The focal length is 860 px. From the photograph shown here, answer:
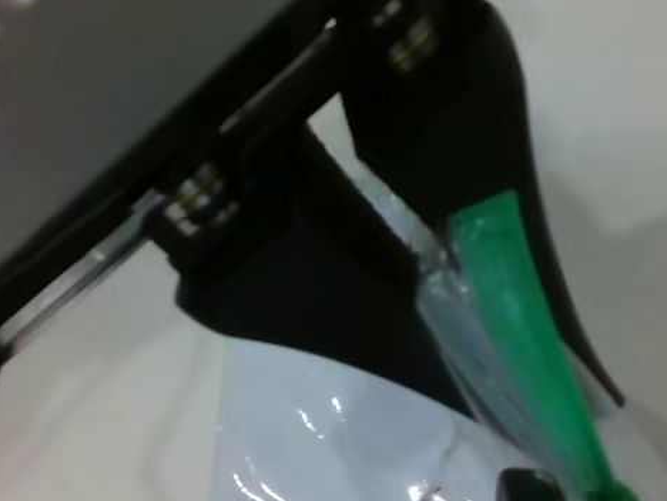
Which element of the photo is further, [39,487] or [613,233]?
[39,487]

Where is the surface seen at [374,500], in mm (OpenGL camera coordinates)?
(13, -83, -285)

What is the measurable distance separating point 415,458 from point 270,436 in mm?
57

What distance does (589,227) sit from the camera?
0.933 feet

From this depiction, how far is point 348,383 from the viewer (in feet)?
1.002

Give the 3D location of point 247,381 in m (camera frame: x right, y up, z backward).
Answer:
(-0.032, -0.049, -0.324)

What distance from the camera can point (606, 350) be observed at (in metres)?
0.265

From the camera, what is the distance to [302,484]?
0.299 meters

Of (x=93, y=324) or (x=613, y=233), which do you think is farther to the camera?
(x=93, y=324)

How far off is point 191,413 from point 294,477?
0.169ft

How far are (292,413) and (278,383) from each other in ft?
0.044

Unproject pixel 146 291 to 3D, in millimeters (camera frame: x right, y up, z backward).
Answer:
(-78, -17, -361)

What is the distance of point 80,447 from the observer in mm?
346

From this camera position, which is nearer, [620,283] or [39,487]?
[620,283]

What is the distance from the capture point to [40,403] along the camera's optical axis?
1.194 ft

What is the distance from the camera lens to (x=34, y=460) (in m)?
0.353

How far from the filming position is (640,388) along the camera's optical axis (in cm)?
25.6

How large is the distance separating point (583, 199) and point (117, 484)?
0.660 ft

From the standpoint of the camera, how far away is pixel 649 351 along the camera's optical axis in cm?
26.0

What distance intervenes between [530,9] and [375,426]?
0.165 metres
